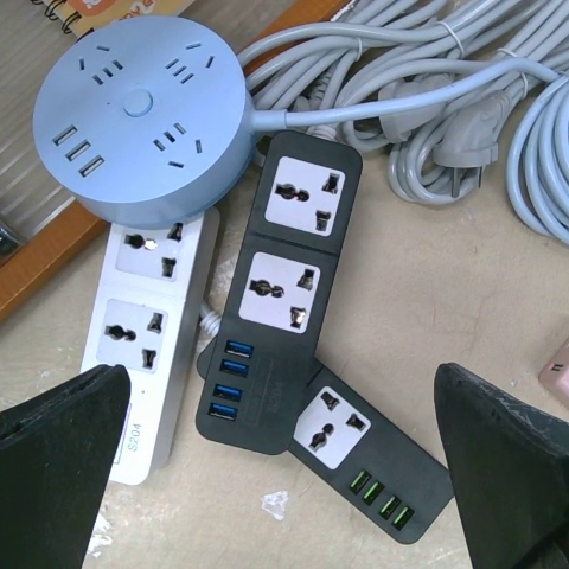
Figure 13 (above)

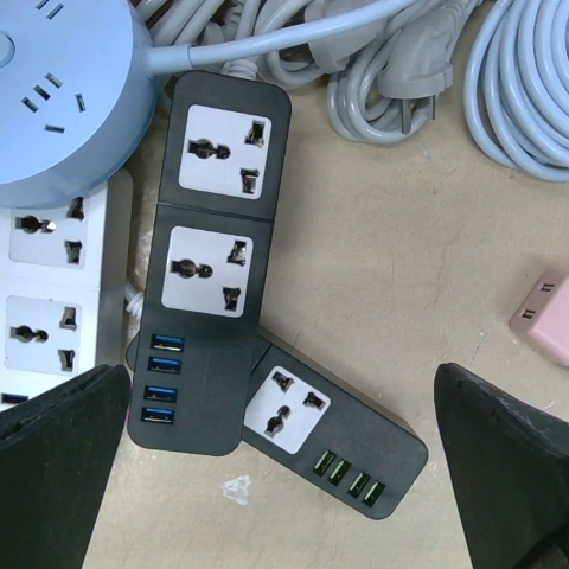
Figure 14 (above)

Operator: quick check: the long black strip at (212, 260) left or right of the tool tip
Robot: left
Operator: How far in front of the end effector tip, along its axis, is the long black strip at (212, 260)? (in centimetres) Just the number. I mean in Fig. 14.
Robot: 7.0
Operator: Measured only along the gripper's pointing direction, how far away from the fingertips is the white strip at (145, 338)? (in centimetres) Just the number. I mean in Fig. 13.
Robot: 8.1
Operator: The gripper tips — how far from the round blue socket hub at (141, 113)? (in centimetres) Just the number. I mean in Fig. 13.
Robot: 16.4
